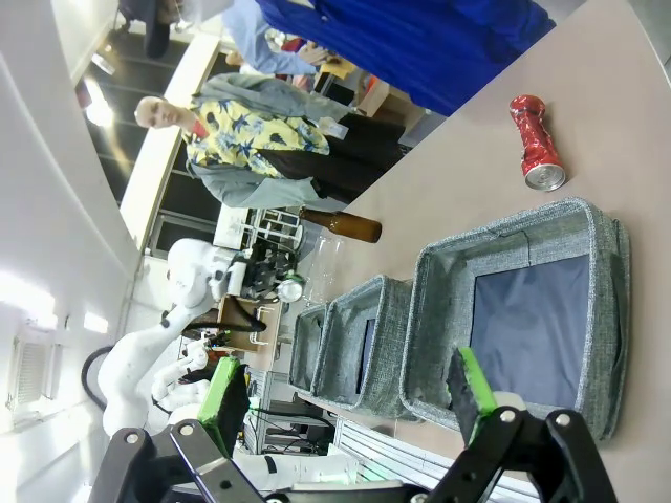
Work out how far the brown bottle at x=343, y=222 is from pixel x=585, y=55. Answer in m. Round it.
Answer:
0.61 m
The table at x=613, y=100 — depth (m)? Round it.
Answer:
0.33 m
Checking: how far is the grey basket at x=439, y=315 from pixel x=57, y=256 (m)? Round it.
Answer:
3.30 m
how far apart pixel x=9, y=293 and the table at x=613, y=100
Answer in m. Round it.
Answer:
2.99 m
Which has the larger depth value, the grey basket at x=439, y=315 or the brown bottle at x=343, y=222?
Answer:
the brown bottle
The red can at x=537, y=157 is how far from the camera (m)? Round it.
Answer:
0.39 m
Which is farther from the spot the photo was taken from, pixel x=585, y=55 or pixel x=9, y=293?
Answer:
pixel x=9, y=293
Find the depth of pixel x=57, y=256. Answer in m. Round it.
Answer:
2.64 m
